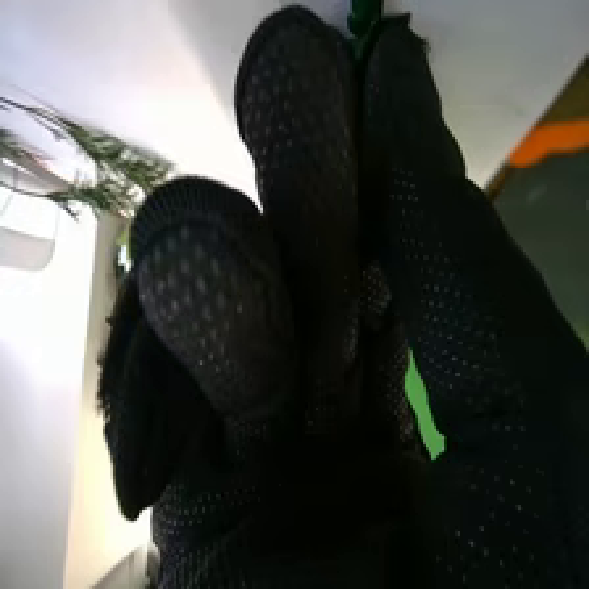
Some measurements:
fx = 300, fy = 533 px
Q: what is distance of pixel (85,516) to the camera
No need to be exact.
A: 272 centimetres
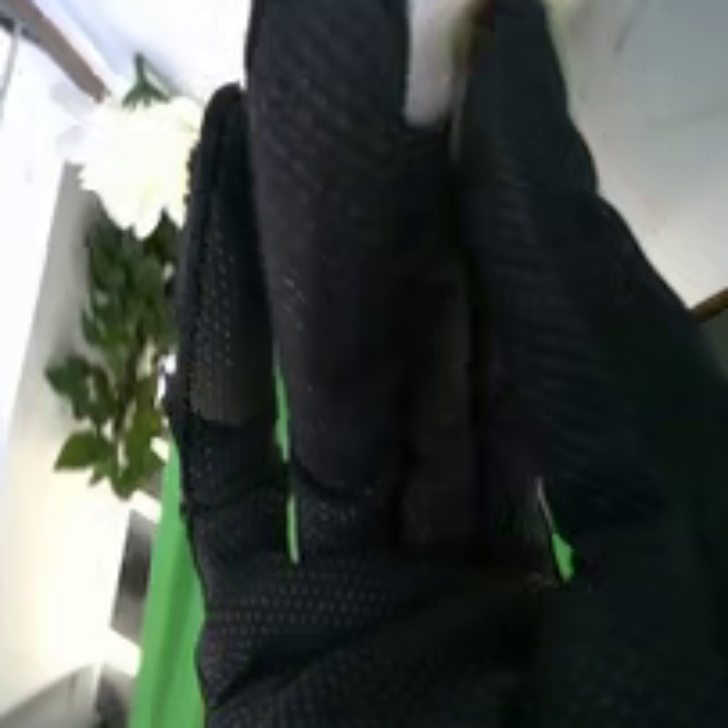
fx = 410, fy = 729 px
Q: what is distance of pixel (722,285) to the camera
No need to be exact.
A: 13 centimetres
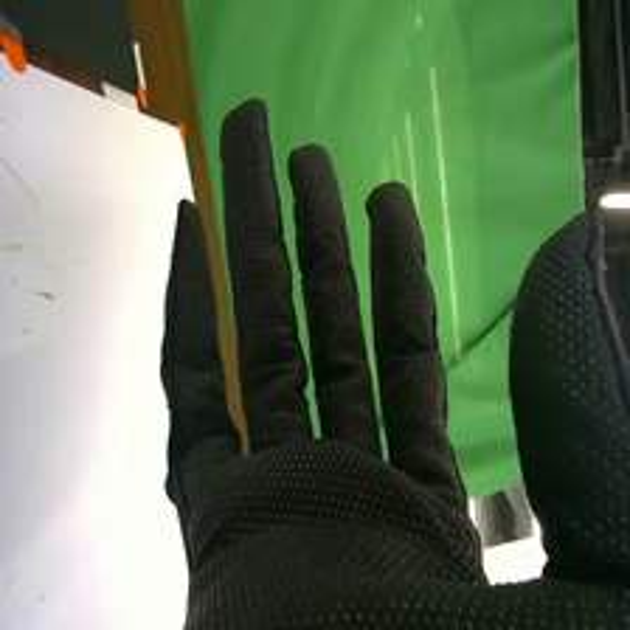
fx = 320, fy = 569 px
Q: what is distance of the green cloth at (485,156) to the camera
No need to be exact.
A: 123 centimetres
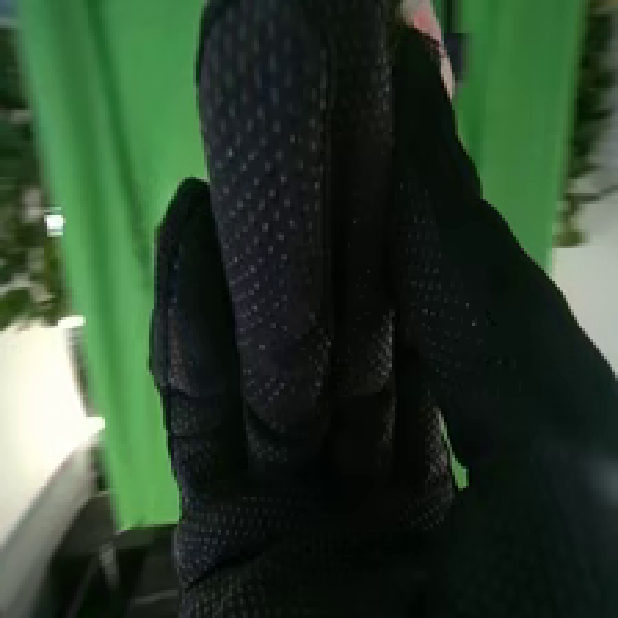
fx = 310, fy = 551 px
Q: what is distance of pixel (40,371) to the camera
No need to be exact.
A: 280 centimetres
